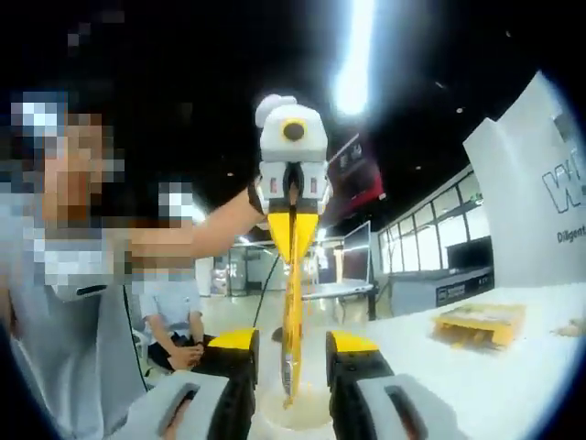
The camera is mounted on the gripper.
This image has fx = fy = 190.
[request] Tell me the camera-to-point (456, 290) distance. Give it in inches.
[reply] 63.9
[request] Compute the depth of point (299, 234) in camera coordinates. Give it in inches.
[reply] 8.4
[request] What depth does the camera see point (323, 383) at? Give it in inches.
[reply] 10.7
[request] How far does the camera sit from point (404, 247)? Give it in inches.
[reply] 191.7
